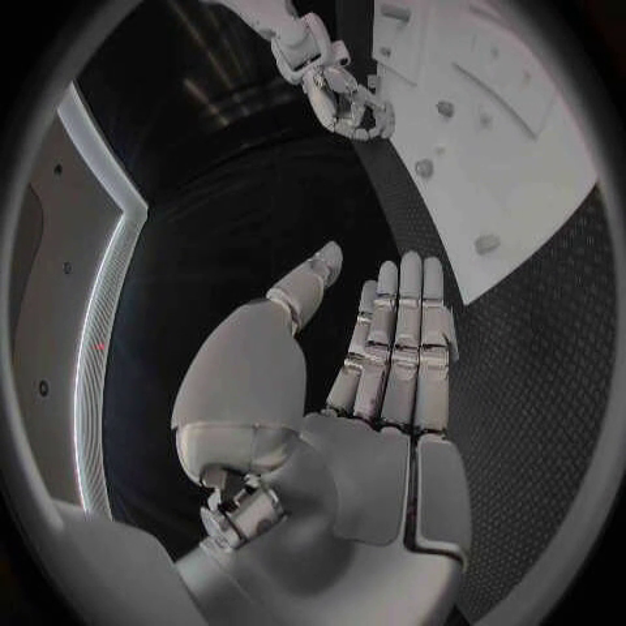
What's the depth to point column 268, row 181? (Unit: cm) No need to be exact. Its depth is about 102 centimeters.
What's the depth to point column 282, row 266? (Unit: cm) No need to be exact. Its depth is about 78 centimeters.
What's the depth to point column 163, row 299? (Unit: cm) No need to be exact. Its depth is about 82 centimeters.
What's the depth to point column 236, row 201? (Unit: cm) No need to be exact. Its depth is about 100 centimeters.
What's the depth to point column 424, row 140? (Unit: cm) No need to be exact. Its depth is about 16 centimeters.
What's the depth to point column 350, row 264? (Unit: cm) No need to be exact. Its depth is about 75 centimeters.
